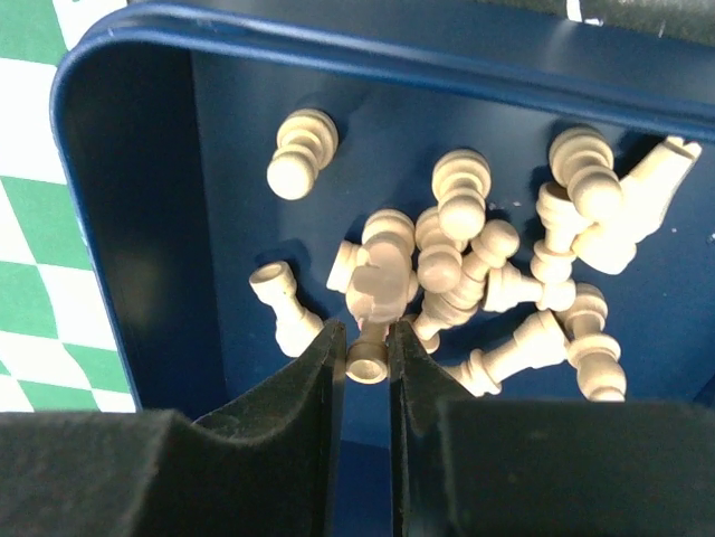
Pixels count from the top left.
Work out whether point (x=408, y=93) or point (x=48, y=162) is the more distant one.
(a) point (x=408, y=93)
(b) point (x=48, y=162)
-> (b)
Work out whether point (x=194, y=299) or point (x=440, y=201) is the more distant one.
(a) point (x=194, y=299)
(b) point (x=440, y=201)
-> (a)
Work out whether point (x=55, y=126) or point (x=516, y=118) is the more distant one.
(a) point (x=516, y=118)
(b) point (x=55, y=126)
-> (a)
What's the distance to point (x=478, y=226) from the camera position?
(a) 23 mm
(b) 68 mm
(c) 40 mm
(d) 116 mm
-> (d)
So how far is point (x=478, y=226) from point (x=194, y=299)?
(a) 93 mm
(b) 64 mm
-> (a)
If you stretched a string from point (x=55, y=126) straight to point (x=516, y=118), how long would it be?
(a) 212 mm
(b) 147 mm
(c) 101 mm
-> (c)
what is distance between point (x=48, y=162) and point (x=408, y=93)
(a) 115 mm
(b) 53 mm
-> (a)
